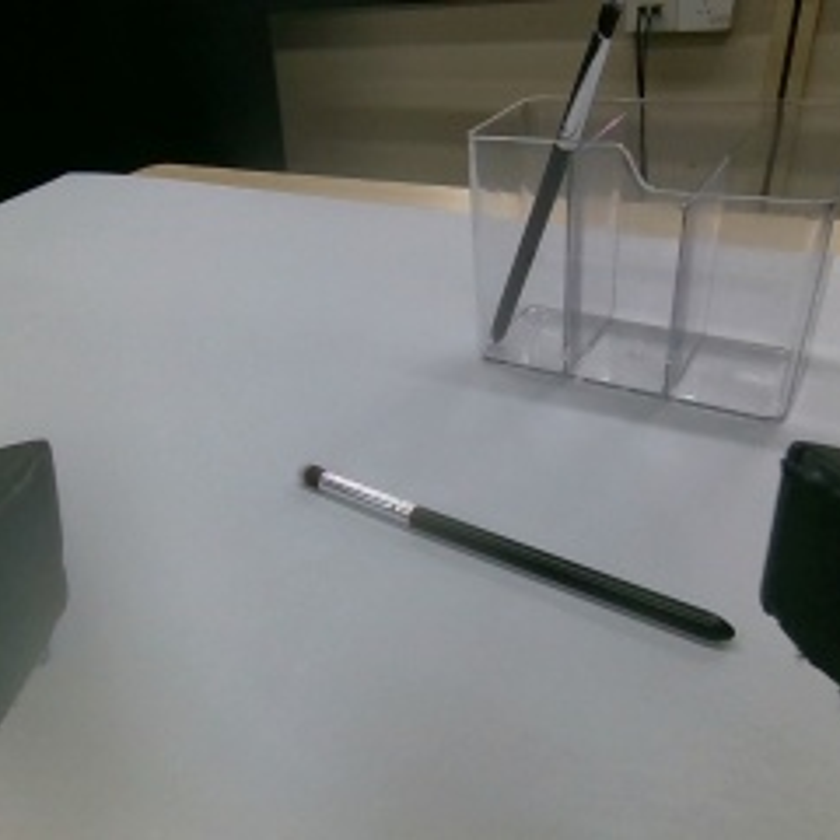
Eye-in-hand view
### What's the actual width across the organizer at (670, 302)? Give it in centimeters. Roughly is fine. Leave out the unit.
13

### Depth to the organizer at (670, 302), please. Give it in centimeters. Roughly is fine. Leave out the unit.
28

